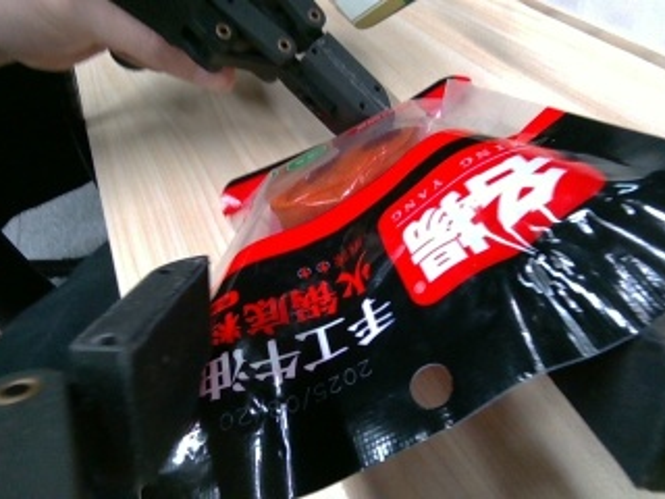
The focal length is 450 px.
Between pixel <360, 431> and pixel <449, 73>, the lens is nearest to pixel <360, 431>.
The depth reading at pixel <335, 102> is 180 millimetres.
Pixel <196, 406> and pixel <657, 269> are 81 millimetres apart.
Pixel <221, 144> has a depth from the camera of 235 millimetres.
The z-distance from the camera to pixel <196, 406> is 86 millimetres.
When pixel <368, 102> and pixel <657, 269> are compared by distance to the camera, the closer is pixel <657, 269>.
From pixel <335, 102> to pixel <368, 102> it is 13 millimetres.
